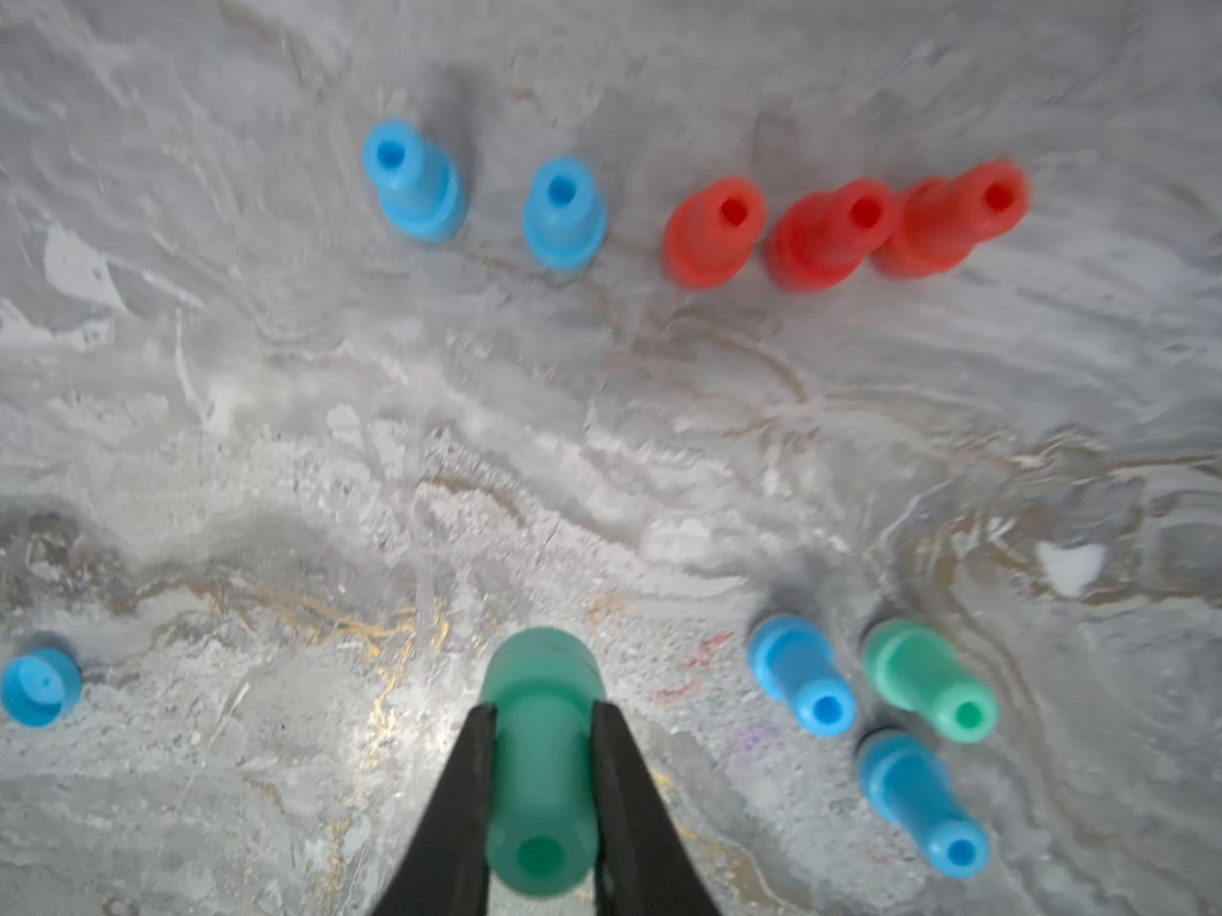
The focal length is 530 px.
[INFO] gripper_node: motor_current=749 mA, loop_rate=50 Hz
Input: The green stamp at <929, 680> width?
Output: 2.2 cm
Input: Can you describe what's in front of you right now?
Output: I'm looking down at a grey, marbled surface with small red, blue and green plastic pieces standing on it. Most are in two groups, one near the top and one at the lower right, with a small blue cap-like piece by itself at the left. My dark gripper fingers are at the bottom, around a green piece.
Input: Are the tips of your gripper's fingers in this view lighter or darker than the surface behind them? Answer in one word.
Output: Darker
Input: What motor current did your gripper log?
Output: 749 mA
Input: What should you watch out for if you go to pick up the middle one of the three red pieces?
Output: Avoid knocking its close neighbours.
